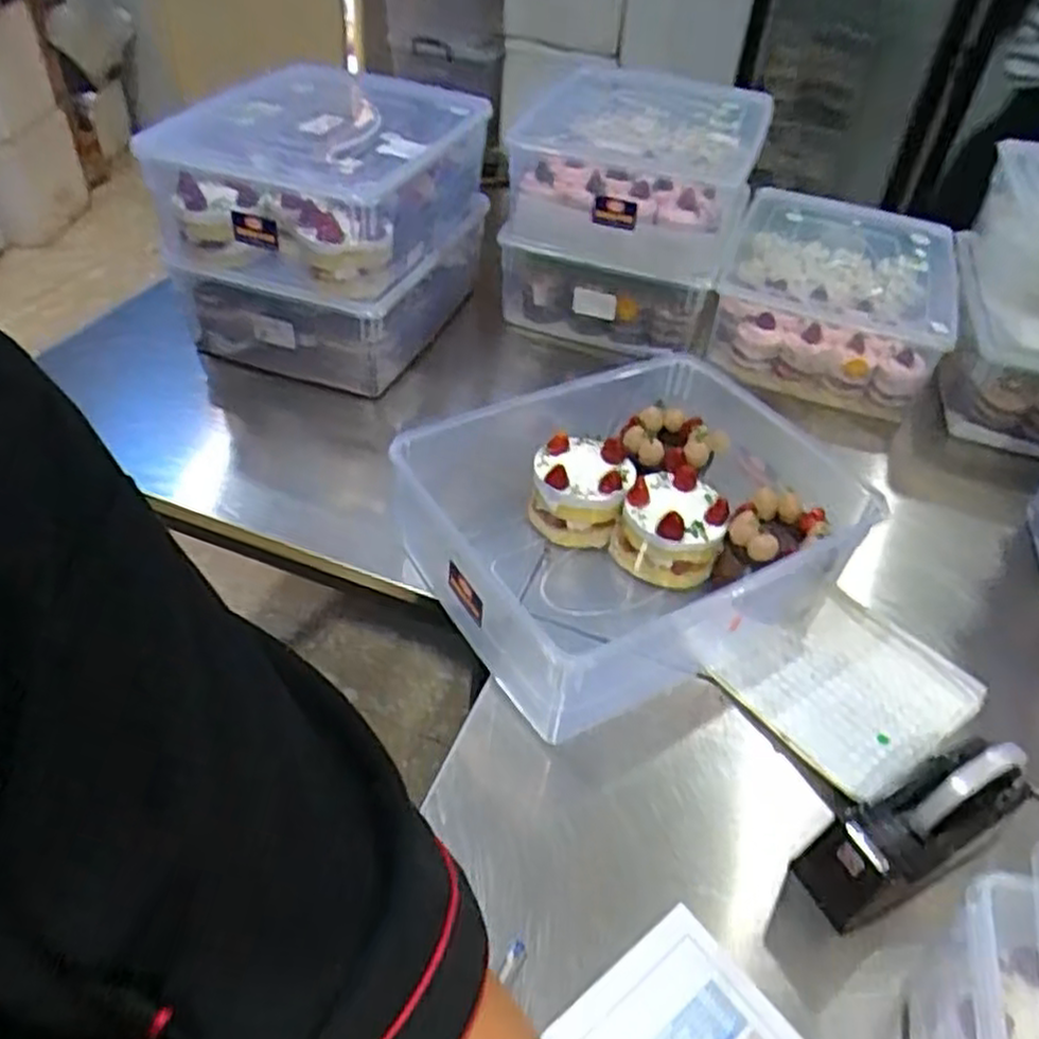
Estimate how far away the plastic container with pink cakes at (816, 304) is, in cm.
111.7
